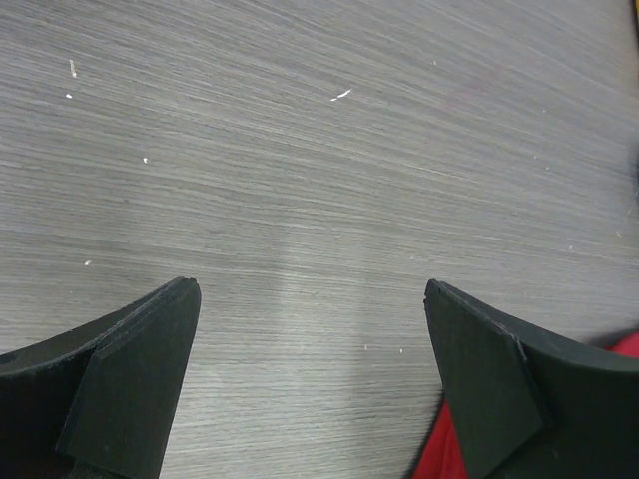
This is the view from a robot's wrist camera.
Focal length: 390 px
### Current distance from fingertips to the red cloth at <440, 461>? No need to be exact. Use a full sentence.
The red cloth at <440, 461> is located 25 cm from the end effector's fingertips.

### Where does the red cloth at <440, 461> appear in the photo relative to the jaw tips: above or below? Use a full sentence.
In the photo, the red cloth at <440, 461> is below the jaw tips.

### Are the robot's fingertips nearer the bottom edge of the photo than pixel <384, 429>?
No.

